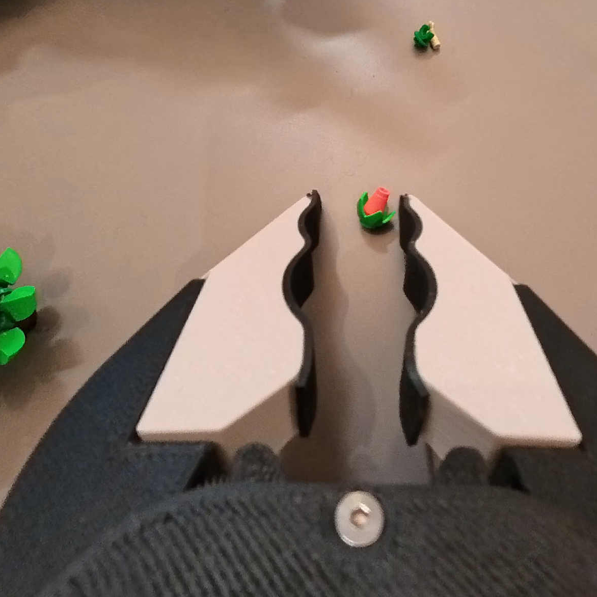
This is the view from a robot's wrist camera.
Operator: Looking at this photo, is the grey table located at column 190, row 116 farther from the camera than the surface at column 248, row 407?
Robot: yep
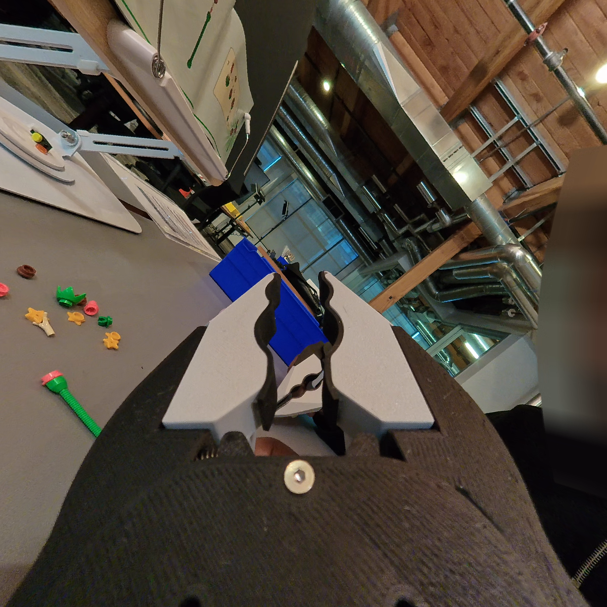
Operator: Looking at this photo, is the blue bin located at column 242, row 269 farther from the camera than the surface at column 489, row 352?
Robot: nope
